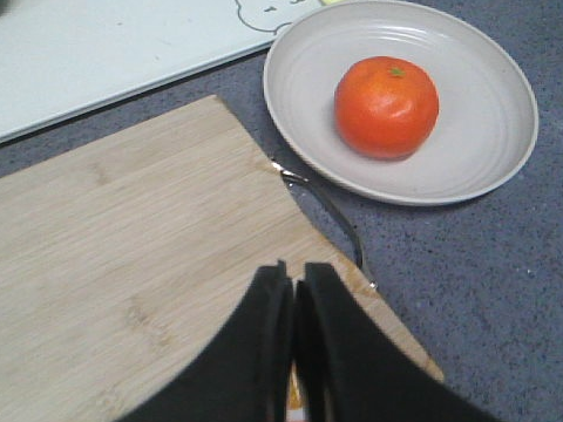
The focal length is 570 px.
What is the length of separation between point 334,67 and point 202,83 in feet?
0.343

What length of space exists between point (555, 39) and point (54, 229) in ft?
1.414

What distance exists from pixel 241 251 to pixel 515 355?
16.6 centimetres

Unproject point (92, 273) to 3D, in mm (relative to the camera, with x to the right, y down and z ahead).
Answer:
(-103, 34, 319)

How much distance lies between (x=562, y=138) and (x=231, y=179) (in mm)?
254

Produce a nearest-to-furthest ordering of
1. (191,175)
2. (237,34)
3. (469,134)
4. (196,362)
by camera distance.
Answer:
(196,362) → (191,175) → (469,134) → (237,34)

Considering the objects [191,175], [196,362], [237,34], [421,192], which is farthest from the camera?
[237,34]

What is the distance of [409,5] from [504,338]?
27.0 centimetres

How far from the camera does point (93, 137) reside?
0.389m

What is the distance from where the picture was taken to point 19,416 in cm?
27.8

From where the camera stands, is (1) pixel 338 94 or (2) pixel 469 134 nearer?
(1) pixel 338 94

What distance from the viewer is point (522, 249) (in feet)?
1.214

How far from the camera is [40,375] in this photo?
289mm

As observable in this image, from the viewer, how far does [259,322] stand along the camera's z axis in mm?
96

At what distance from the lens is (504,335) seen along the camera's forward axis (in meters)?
0.337

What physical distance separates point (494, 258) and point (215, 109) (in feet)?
0.678

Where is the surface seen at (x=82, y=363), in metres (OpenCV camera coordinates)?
(-0.098, 0.075, 0.293)

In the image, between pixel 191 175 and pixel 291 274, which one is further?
pixel 191 175

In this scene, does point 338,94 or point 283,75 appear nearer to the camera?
point 338,94

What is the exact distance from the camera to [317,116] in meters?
0.417

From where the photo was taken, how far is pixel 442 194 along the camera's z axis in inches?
14.83

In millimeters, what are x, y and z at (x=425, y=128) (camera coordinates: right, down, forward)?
(94, -54, 372)

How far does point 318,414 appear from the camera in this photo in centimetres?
9.2
